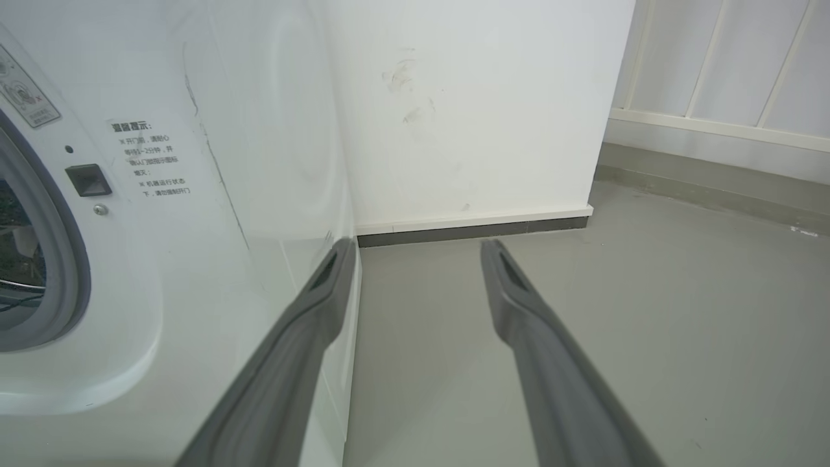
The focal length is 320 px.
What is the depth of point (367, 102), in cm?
77.1
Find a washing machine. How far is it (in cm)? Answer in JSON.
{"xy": [214, 162], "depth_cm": 19.7}
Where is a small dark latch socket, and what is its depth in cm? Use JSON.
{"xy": [87, 179], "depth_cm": 21.2}
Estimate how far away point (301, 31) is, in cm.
43.7
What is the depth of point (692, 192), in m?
1.086
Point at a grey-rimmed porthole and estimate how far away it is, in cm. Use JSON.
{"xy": [61, 259], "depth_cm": 24.2}
